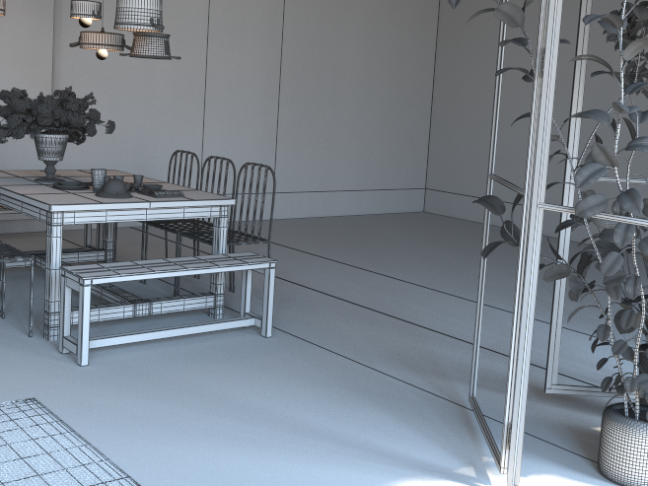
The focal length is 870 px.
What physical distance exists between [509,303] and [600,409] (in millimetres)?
2262

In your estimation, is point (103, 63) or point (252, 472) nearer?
point (252, 472)

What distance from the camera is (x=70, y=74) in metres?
8.38

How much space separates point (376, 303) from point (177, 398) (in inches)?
97.4

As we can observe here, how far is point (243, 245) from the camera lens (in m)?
8.40

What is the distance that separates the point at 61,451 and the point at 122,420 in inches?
15.8

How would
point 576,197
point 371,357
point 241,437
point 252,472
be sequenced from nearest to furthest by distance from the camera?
1. point 252,472
2. point 241,437
3. point 371,357
4. point 576,197

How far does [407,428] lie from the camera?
4.07m

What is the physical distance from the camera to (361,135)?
10891 mm

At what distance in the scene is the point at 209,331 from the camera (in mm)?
5239

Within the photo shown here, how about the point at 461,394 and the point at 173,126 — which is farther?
the point at 173,126

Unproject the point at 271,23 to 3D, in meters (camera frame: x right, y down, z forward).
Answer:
(-0.59, -2.48, 9.75)

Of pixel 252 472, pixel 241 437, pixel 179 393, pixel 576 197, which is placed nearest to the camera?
pixel 252 472

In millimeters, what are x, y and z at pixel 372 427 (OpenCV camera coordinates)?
(220, 839, 4053)

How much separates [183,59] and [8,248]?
4.43 m

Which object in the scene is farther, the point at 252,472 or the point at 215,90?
the point at 215,90

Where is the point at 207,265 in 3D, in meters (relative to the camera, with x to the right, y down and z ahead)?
(-0.67, 0.13, 5.02)

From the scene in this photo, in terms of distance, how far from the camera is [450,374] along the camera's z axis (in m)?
4.90

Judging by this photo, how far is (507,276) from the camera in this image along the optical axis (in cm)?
775

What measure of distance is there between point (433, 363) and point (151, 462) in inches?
80.5

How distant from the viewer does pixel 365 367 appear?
492 centimetres

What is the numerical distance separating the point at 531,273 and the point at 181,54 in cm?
659

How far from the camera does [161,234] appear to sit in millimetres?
8763
